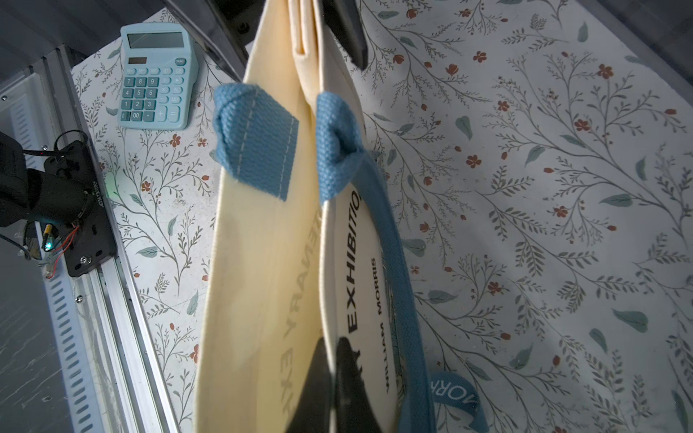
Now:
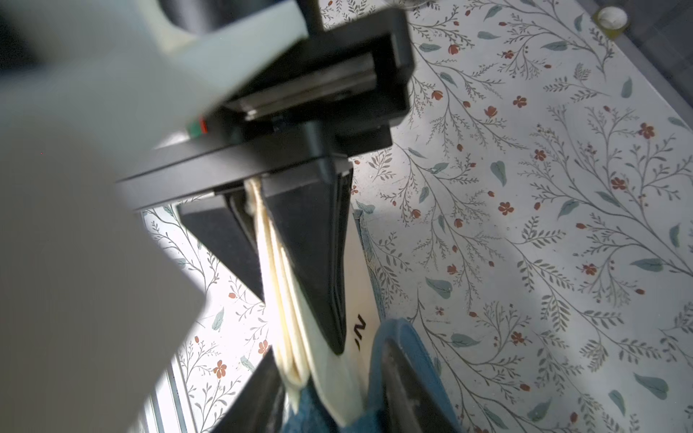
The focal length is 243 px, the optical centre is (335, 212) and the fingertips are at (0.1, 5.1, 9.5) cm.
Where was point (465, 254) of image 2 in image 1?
[436, 211]
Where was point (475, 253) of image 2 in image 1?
[446, 208]
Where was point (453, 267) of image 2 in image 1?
[425, 225]
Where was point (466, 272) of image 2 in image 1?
[439, 228]
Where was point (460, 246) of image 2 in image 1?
[430, 204]
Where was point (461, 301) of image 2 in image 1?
[436, 257]
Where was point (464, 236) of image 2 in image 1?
[434, 193]
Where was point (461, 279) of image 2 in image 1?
[434, 236]
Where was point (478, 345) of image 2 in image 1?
[456, 299]
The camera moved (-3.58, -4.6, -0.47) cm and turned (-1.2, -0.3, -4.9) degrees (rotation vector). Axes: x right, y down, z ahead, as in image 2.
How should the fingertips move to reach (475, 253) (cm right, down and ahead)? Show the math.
In image 1: (446, 208)
Lens distortion: small, but non-square pixels can throw off triangulation
Estimated depth ~ 30.1 cm
Right of the camera ~ 17.3 cm
Down from the camera ~ 4.7 cm
Offset = (right, down, depth) - fingertips = (17.3, 4.7, 30.1) - (0.1, 5.1, 9.5) = (17.2, -0.4, 20.6) cm
Between the fingers? no
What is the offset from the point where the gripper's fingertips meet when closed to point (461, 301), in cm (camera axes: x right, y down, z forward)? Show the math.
In image 1: (436, 257)
Lens distortion: small, but non-square pixels can throw off triangulation
Estimated depth ~ 29.3 cm
Right of the camera ~ 15.2 cm
Down from the camera ~ 10.0 cm
Offset = (right, down, depth) - fingertips = (15.2, 10.0, 29.3) - (0.1, 5.1, 9.5) = (15.1, 4.9, 19.8) cm
Between the fingers? no
